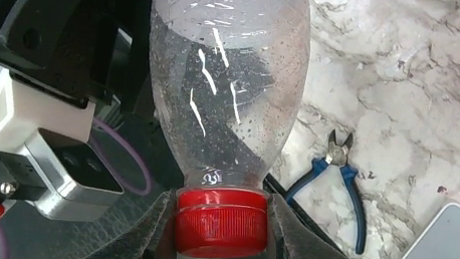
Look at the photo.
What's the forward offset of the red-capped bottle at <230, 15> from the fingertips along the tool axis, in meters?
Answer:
0.042 meters
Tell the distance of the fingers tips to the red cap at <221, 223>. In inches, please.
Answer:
0.9 inches
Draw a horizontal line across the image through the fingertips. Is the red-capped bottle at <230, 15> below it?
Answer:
no
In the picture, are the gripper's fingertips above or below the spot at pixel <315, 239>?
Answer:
above
